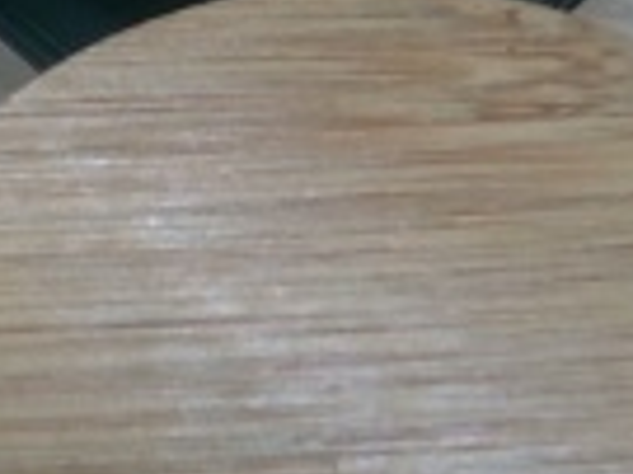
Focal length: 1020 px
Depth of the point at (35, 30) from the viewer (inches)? 9.0
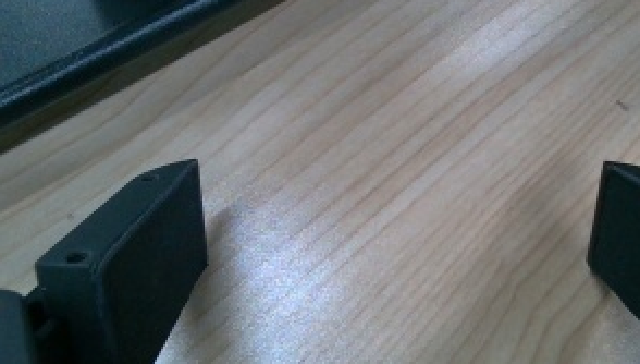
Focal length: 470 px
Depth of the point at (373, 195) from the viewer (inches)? 4.3
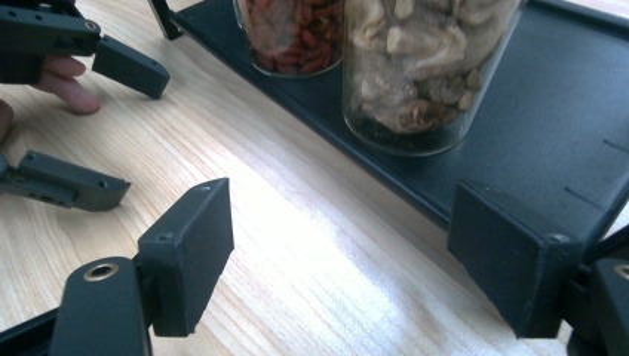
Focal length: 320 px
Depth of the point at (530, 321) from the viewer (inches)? 2.7
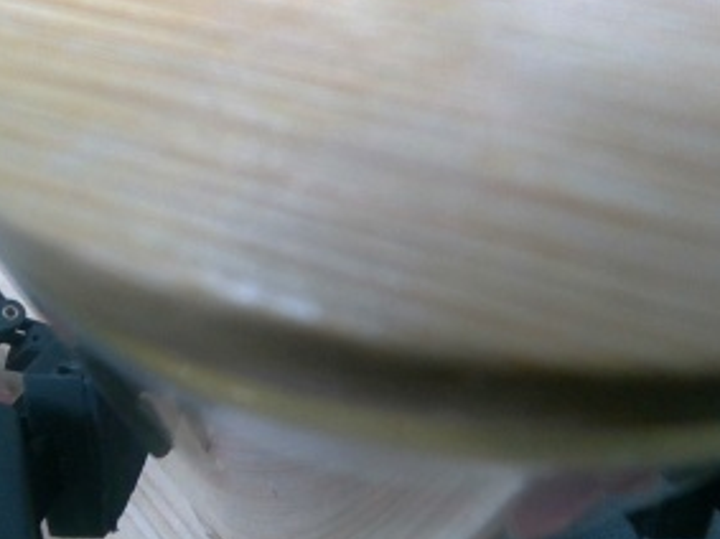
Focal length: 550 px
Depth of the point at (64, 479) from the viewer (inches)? 2.6
